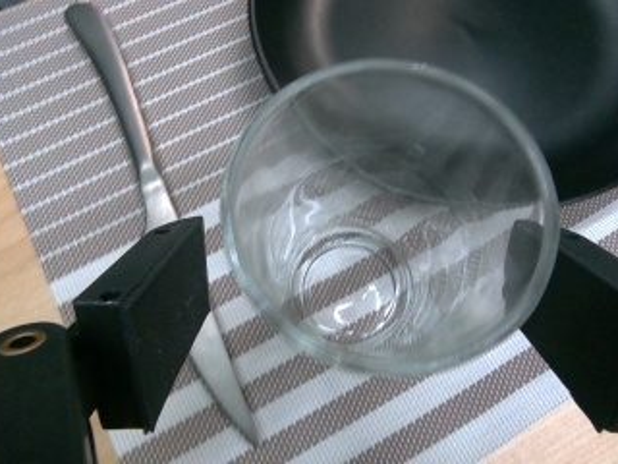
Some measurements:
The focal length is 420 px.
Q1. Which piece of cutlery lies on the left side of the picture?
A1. A metal knife

Q2. how much further is point (367, 389) than point (553, 347) from the cam
(Unit: centimeters) Answer in a sentence.
A2. It's 9 centimetres farther away.

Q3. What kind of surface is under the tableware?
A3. A striped placemat on a wooden surface

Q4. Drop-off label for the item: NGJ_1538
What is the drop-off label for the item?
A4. The drop-off label is NGJ_1538.

Q5. Work out how far the striped placemat at (28, 116) is from the camera's viewpoint. (Unit: centimeters) Tell me briefly.
A5. Maybe 21 centimetres.

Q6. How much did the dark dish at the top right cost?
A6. Can't tell from the photo

